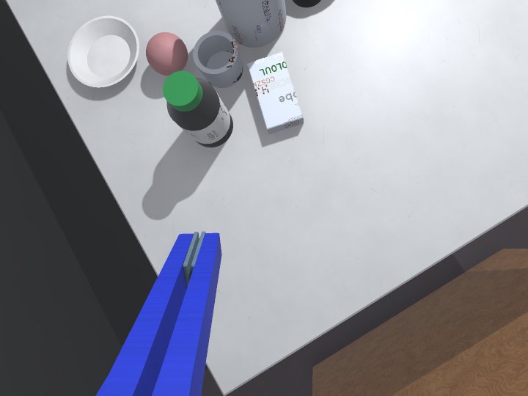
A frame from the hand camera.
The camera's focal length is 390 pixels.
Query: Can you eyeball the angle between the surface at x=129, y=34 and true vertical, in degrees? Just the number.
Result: 50
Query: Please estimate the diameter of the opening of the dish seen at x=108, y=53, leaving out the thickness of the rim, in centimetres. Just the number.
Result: 8
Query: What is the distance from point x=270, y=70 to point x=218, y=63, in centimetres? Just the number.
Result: 6
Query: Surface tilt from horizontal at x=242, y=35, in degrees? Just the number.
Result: 90
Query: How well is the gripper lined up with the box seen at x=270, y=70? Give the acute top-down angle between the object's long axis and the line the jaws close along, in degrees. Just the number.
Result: 75
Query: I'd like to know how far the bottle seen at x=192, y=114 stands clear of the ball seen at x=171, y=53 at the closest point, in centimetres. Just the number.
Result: 4
